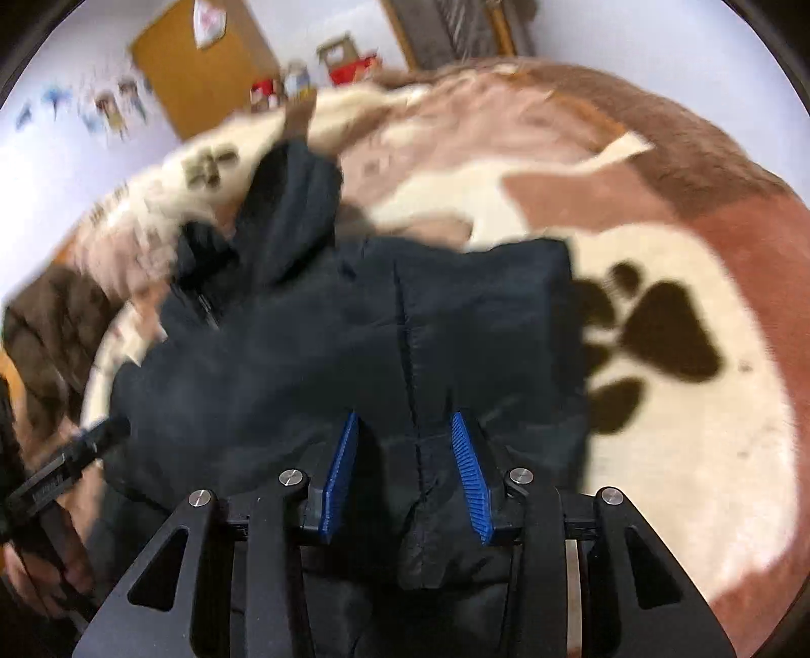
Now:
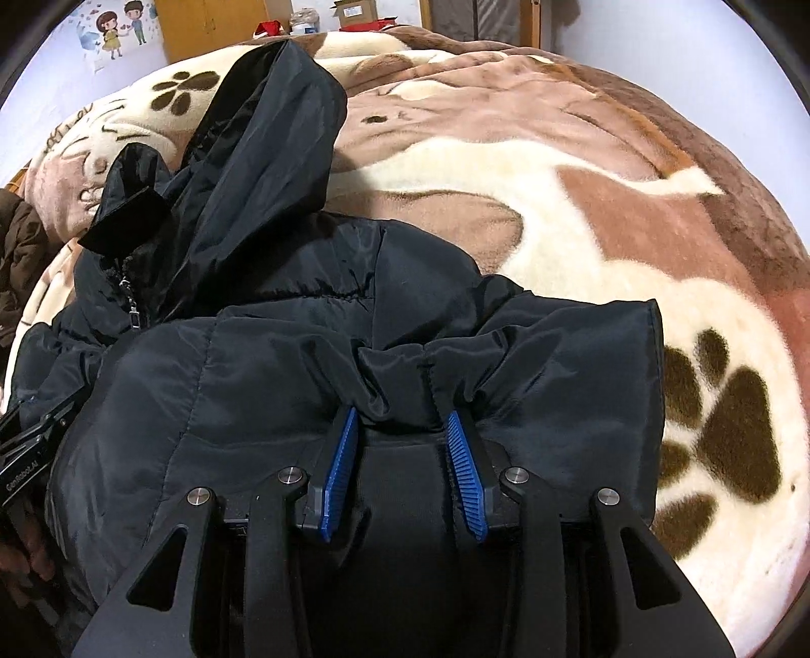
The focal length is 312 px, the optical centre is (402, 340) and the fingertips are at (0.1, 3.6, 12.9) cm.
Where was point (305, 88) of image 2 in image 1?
[312, 168]
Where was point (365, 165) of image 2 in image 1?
[368, 211]
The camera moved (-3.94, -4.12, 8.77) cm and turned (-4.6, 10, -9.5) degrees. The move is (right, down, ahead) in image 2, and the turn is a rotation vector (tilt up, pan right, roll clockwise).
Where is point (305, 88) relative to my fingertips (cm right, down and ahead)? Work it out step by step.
In image 1: (312, 168)
Lens distortion: too large to triangulate
Depth ≈ 11.8 cm
Right of the camera ≈ -5.1 cm
Down from the camera ≈ -13.3 cm
Offset = (right, down, depth) − fingertips = (-5.1, -13.3, 11.8) − (0.1, 3.6, 12.9) = (-5.2, -16.9, -1.1) cm
Is that point where the fingertips would close? no
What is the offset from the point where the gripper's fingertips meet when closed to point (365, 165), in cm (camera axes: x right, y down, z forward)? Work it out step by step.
In image 1: (368, 211)
Lens distortion: too large to triangulate
Depth ≈ 24.1 cm
Right of the camera ≈ -3.3 cm
Down from the camera ≈ -15.3 cm
Offset = (right, down, depth) − fingertips = (-3.3, -15.3, 24.1) − (0.1, 3.6, 12.9) = (-3.4, -18.9, 11.2) cm
Is that point where the fingertips would close? no
